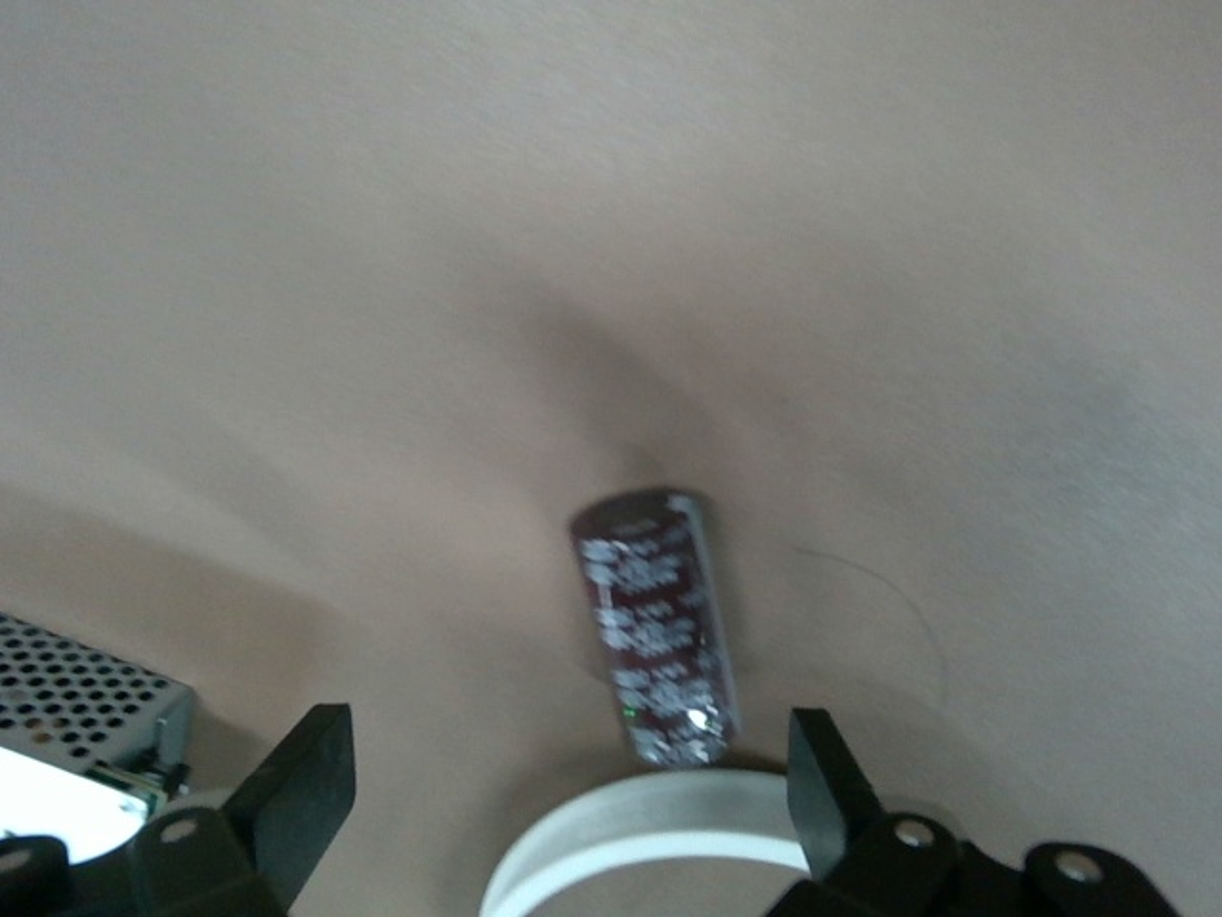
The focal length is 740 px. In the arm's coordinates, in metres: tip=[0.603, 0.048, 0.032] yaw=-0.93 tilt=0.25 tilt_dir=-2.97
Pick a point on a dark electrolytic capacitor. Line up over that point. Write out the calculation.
Dark electrolytic capacitor: pixel (655, 627)
Spot straight below the gripper: (595, 650)
Error right in the picture ≈ 0.017 m
Error up in the picture ≈ 0.023 m
Picture right, in the arm's axes = (cos(yaw), sin(yaw)) = (cos(-0.93), sin(-0.93)) = (0.598, -0.802)
Picture up, in the arm's axes = (-sin(yaw), cos(yaw)) = (0.802, 0.598)
Move = error right * picture right + error up * picture up = 0.017 * (0.598, -0.802) + 0.023 * (0.802, 0.598) = (0.029, 0.000) m
New position = tip + move = (0.603, 0.048) + (0.029, 0.000) = (0.632, 0.048) m
Distance to move = sqrt(0.029^2 + 0.000^2) = 0.029 m
Lined up already (within 0.02 m)? 0.029 >= 0.02, so no
